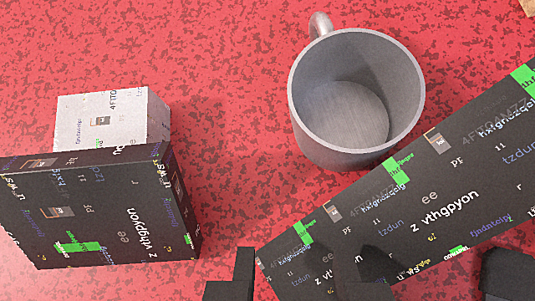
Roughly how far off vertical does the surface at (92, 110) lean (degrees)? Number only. 90
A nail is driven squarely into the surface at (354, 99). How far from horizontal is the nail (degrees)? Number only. 90
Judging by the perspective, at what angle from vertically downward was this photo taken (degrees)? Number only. 15
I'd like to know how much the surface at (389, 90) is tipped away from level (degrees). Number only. 88
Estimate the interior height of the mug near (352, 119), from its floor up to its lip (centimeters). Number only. 5.7
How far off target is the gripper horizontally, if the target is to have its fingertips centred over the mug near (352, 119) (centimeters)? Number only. 9.4
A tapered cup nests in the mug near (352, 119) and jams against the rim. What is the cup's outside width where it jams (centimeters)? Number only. 6.7
